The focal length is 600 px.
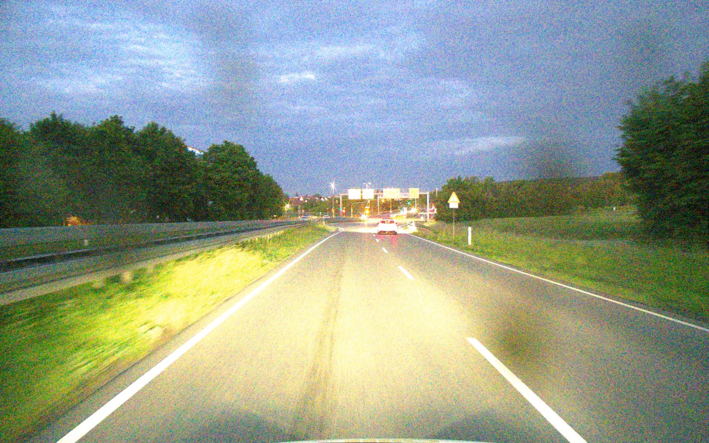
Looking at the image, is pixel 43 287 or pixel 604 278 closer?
pixel 43 287

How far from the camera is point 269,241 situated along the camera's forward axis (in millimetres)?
30228

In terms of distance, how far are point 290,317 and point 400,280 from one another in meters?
6.10

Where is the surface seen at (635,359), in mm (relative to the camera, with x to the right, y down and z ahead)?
(3075, 1505, 6655)

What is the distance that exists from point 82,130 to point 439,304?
233ft

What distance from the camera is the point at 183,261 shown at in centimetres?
1317

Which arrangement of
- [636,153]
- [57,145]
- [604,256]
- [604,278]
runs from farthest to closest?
[57,145] → [636,153] → [604,256] → [604,278]

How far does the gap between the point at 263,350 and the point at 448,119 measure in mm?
36540

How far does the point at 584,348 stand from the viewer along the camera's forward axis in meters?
7.15

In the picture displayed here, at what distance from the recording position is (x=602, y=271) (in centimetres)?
1747

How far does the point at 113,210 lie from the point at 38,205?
67.1 ft

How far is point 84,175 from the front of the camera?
60.2 meters

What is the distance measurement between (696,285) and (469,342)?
8.37m

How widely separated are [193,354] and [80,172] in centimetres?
5959

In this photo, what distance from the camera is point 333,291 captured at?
12522 mm

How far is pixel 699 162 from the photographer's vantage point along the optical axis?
71.6 feet

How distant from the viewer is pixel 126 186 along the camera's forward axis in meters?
64.7

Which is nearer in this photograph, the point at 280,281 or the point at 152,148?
the point at 280,281

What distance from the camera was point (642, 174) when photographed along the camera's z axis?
25.1 meters

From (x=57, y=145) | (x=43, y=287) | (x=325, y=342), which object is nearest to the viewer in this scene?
(x=43, y=287)

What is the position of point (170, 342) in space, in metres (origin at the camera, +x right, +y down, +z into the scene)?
(-2.38, 1.48, 7.46)

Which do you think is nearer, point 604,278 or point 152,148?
point 604,278

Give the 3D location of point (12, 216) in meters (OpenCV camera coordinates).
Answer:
(-25.29, -0.11, 43.28)
